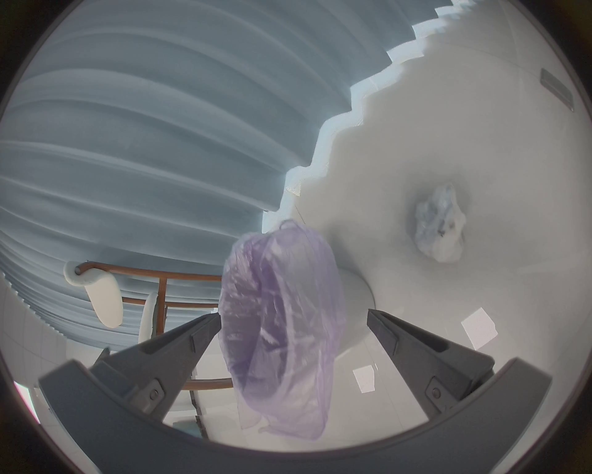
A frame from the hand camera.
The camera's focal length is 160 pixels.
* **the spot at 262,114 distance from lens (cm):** 34.8
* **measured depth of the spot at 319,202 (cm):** 46.3
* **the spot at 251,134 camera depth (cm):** 38.5
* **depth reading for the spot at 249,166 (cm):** 48.0
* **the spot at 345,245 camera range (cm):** 37.0
